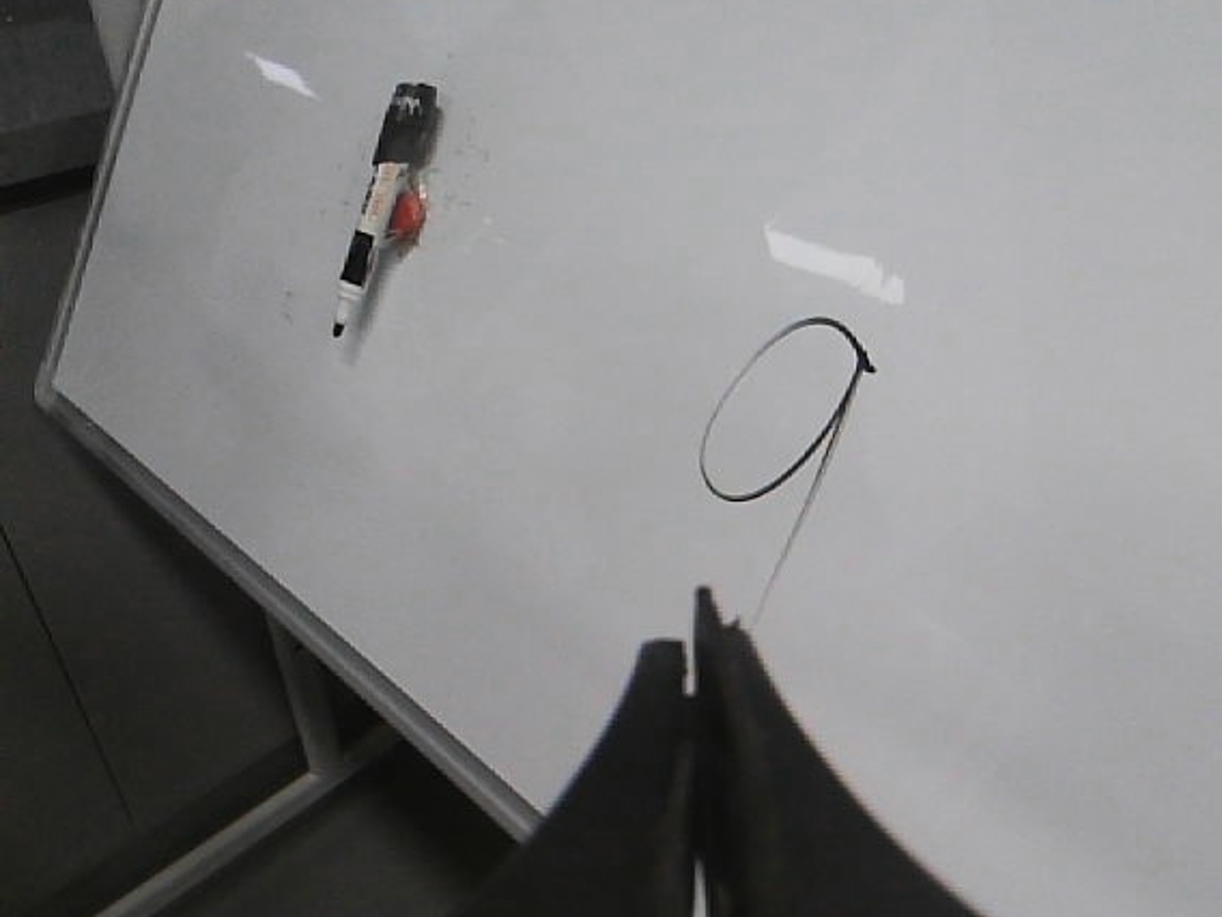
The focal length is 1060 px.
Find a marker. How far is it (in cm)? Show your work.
Pixel: (409, 119)
Opposite edges: (354, 312), (419, 85)
Apparent span = sqrt((419 - 354)^2 + (312 - 85)^2) = 236 px
True span: about 12.3 cm
Depth = focal length * true span / apparent span = 1060 * 12.3 / 236 = 55.2 cm
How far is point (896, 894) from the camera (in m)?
0.068
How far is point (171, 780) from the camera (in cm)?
116.3
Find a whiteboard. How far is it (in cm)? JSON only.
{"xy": [1068, 171], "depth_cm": 37.6}
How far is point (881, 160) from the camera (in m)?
0.419
